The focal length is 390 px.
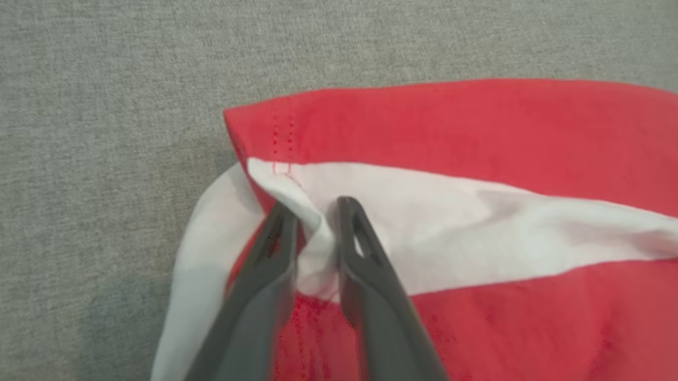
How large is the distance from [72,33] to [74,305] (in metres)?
0.085

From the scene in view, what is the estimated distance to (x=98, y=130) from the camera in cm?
11.2

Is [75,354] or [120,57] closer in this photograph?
[75,354]

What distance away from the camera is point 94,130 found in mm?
112

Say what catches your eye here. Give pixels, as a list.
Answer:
- garment (554,313)

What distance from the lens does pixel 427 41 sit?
0.167 metres

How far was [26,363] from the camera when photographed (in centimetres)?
9.4

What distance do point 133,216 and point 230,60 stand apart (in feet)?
0.204

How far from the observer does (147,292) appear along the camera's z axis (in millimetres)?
108

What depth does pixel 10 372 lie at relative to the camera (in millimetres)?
92

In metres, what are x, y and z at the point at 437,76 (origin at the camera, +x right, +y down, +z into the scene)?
(0.040, -0.047, 0.164)

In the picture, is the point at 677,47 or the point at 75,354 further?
the point at 677,47

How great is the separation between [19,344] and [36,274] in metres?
0.019

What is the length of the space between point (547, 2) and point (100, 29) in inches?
8.13

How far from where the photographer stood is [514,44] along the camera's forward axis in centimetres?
18.6

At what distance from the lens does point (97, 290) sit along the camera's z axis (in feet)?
0.339

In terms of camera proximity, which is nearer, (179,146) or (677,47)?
(179,146)

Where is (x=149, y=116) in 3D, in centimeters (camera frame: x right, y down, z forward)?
(-6.0, -2.4, 11.8)
